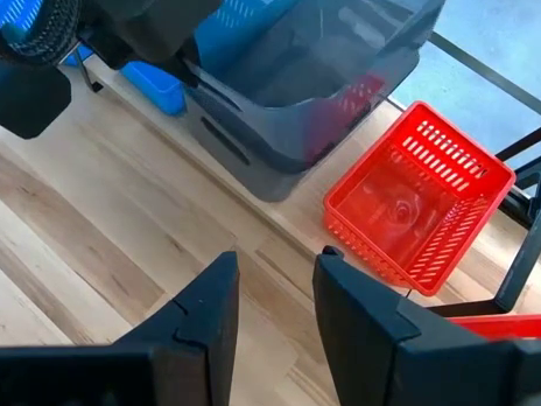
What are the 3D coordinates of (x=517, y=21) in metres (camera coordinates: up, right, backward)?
(0.915, 1.239, -1.981)

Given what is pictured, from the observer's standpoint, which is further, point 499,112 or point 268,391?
point 499,112

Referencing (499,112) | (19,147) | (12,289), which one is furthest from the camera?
(499,112)

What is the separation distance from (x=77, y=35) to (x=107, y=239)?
0.724 feet

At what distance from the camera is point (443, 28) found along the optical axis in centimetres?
186.7

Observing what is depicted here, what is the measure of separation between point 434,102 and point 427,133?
4.779 ft

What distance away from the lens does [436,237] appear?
376mm

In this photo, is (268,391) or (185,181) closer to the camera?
(268,391)

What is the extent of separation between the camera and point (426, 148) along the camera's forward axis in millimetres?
397

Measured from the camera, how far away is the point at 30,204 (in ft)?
1.194

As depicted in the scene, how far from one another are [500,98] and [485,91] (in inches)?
2.91

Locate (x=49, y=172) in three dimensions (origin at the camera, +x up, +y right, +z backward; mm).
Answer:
(33, -233, -380)

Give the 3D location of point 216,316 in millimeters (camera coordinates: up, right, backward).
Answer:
(-20, -10, -66)

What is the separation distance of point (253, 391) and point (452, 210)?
265 millimetres

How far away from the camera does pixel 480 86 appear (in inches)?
69.66

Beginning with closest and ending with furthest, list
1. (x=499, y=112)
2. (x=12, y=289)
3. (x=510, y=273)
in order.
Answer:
(x=510, y=273)
(x=12, y=289)
(x=499, y=112)

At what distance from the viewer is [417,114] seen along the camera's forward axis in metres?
0.383

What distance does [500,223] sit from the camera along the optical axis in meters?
0.459

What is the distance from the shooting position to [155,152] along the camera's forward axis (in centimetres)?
41.0

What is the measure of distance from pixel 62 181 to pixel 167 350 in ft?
1.320

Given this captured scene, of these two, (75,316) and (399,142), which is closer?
(75,316)

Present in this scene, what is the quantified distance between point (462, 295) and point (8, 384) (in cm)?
45.5

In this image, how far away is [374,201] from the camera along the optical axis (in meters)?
0.399
